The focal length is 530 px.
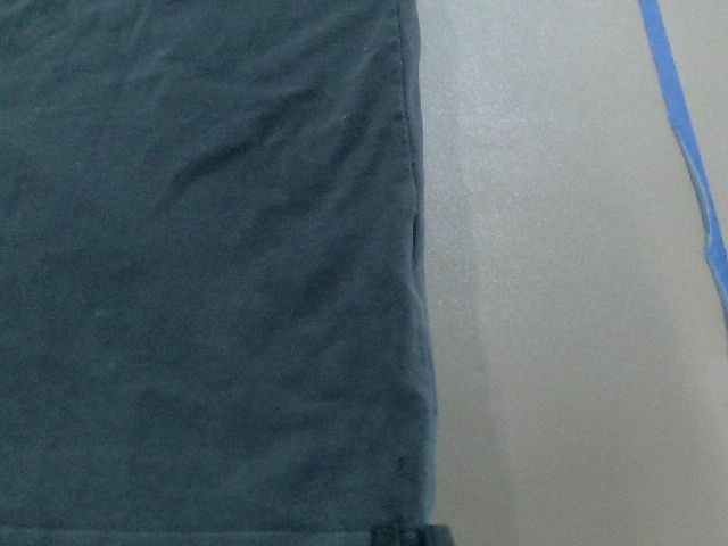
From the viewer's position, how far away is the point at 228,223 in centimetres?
21.3

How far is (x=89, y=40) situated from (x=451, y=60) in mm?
176

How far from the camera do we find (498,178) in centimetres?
22.5

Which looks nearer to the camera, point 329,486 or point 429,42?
point 329,486

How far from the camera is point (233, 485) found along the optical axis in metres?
0.174

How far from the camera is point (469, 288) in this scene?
0.671 ft

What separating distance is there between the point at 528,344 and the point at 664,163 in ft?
0.349

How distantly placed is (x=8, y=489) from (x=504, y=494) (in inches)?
6.46

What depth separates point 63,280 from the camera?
0.203 m

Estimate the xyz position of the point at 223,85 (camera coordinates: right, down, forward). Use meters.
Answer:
(-0.066, -0.086, 0.243)

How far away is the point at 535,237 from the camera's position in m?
0.214

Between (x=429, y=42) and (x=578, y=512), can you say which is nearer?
(x=578, y=512)

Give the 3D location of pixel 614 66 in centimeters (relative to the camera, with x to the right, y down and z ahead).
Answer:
(11.9, -9.8, 25.0)

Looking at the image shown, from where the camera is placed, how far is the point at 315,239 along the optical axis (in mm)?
208

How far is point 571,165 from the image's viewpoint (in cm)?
22.7

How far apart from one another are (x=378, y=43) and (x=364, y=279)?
4.69 inches

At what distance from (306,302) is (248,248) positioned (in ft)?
0.110

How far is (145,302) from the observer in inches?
7.86

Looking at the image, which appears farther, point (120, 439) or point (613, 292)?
point (613, 292)

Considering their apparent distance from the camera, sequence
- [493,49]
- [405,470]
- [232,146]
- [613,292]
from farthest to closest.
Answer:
1. [493,49]
2. [232,146]
3. [613,292]
4. [405,470]

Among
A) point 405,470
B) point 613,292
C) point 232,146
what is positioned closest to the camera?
point 405,470

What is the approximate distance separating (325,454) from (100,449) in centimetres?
7.6

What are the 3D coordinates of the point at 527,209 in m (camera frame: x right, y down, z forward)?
(0.067, -0.026, 0.219)
